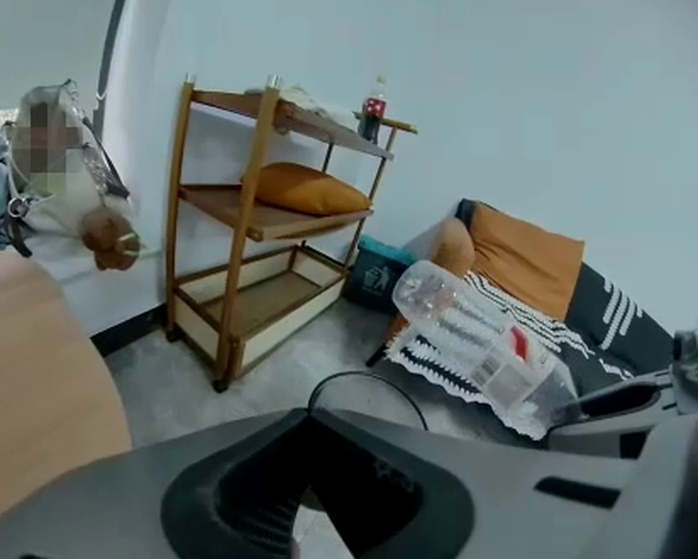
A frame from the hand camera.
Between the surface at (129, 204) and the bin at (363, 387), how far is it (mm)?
835 mm.
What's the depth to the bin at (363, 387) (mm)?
811 mm.
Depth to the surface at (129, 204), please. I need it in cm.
42.1 cm.
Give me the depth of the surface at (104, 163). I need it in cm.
28.8 cm.
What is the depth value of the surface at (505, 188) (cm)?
109.9 cm.
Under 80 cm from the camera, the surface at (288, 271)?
No.
